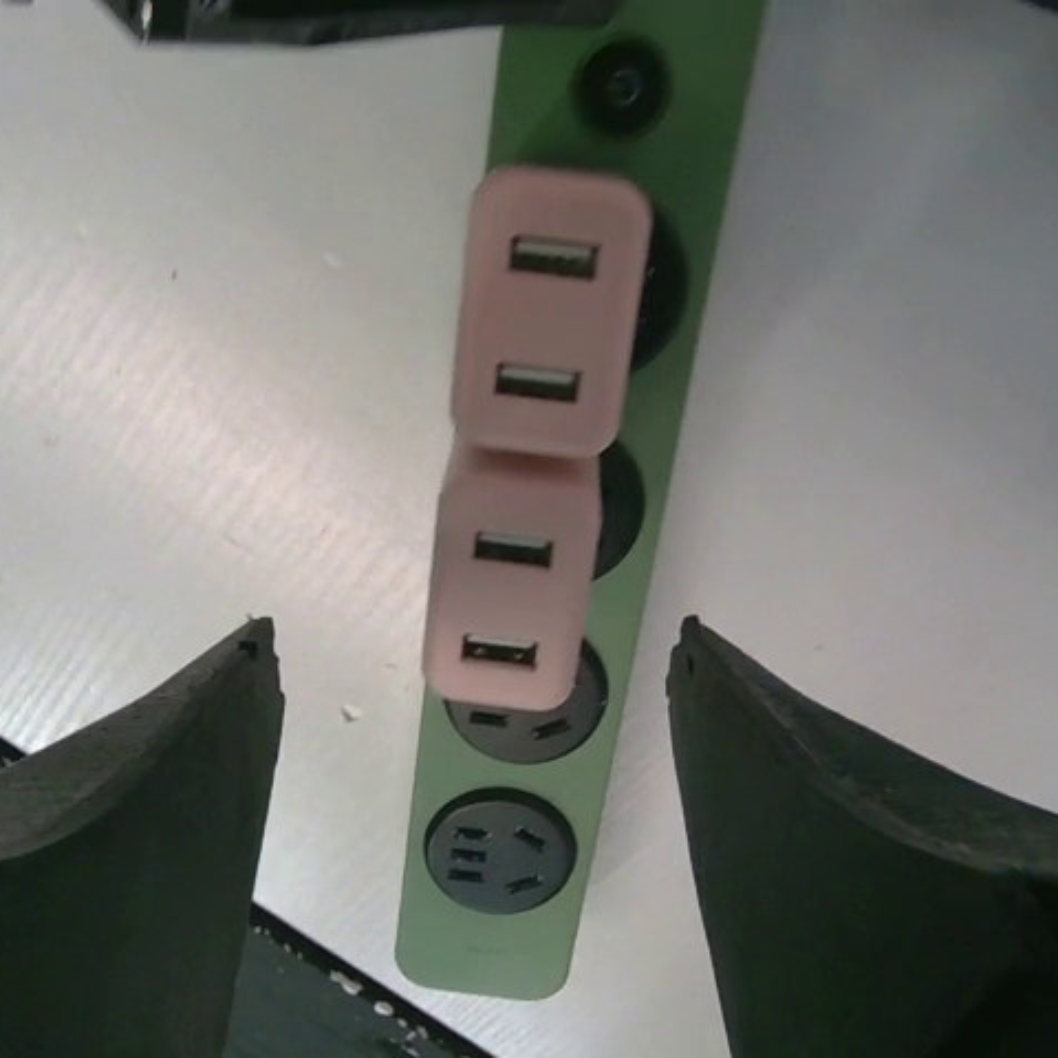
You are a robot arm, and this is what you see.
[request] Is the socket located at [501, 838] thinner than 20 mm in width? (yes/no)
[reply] No
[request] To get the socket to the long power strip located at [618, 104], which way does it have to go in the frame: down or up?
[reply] Up
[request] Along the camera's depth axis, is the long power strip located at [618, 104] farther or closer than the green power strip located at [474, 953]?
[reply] Closer
